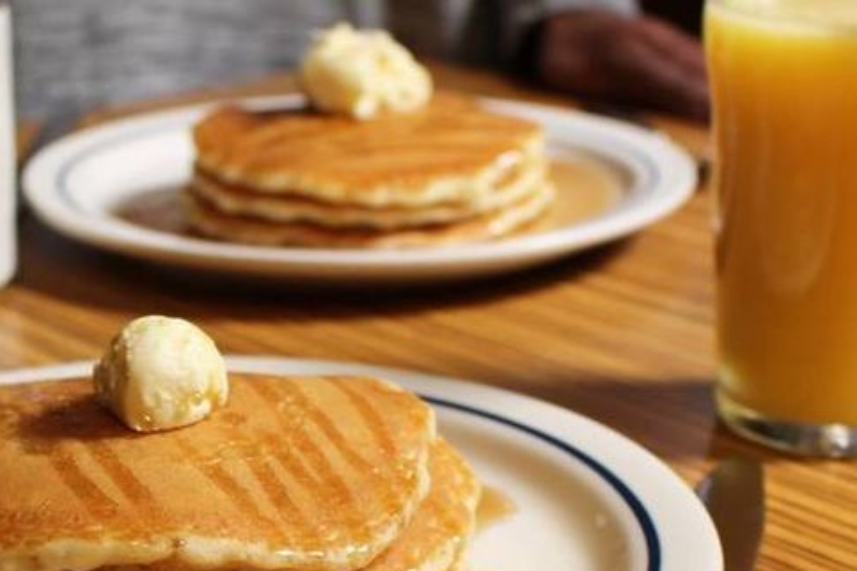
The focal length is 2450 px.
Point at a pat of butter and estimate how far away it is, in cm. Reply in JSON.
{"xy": [160, 375], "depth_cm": 60.3}
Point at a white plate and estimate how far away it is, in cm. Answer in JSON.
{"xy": [167, 160], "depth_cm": 104.2}
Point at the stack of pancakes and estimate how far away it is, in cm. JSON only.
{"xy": [158, 545], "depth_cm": 56.6}
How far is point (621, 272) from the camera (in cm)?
91.9
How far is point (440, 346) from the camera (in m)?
0.839
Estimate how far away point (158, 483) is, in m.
0.587
